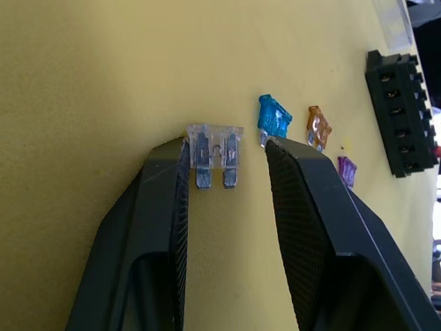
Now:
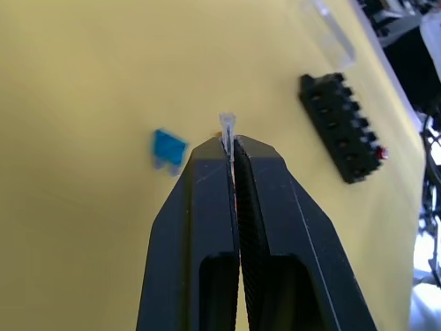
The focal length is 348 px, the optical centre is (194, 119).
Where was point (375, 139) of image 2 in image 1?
[434, 134]
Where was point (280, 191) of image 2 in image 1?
on the gripper
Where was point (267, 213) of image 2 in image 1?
on the gripper
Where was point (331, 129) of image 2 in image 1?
[394, 116]
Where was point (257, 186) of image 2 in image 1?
on the gripper
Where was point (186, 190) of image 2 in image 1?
on the gripper
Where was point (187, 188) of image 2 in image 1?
on the gripper
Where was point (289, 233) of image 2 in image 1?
on the gripper
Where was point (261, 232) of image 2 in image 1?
on the gripper
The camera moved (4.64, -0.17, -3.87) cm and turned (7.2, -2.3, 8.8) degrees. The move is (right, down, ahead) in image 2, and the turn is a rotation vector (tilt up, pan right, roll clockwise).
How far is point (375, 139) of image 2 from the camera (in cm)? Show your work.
Same point in image 1: (434, 134)
Lens distortion: small
With the camera's turn undone = (434, 134) rotated by (-7.2, 2.3, -8.8) degrees = (460, 140)
Parallax in x = 460 - 375 = 85 px
Pixels from centre = 460 - 194 = 266 px
Depth = (focal length · move right - pixels from centre · move ahead) / parallax = (348 · 4.64 - 266 · (-3.87)) / 85 = (1614.72 - (-1029.42)) / 85 = 2644.14 / 85 = 31.1 cm
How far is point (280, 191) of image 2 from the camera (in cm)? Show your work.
Same point in image 1: it moves with the camera, so can't triangulate
Depth by eye ≈ 6.9 cm
